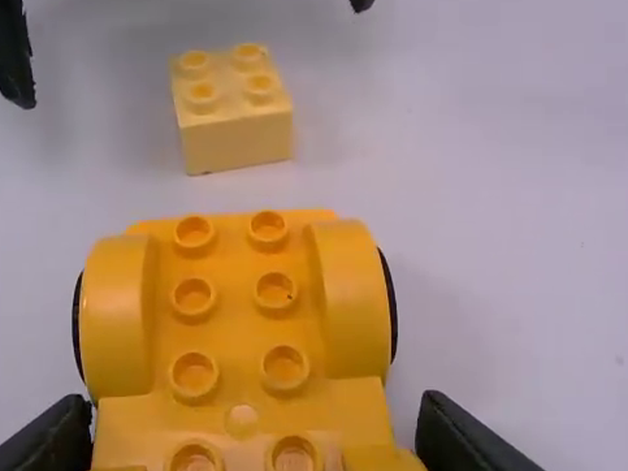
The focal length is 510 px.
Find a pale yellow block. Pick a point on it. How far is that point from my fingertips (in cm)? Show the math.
Where the fingertips would meet: pixel (256, 423), depth: about 9.5 cm
Pale yellow block: pixel (237, 141), depth: about 14.7 cm
Forward = object depth - fingertip depth = 14.7 - 9.5 = 5.2 cm
Right of the fingertips: about -0.5 cm
Down from the fingertips: about -6.2 cm
Total distance = sqrt(forward^2 + right^2 + down^2) = sqrt(5.2^2 + (-0.5)^2 + (-6.2)^2) = 8.1 cm
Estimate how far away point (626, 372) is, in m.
0.112
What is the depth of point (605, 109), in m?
0.166
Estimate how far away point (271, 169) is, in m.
0.154
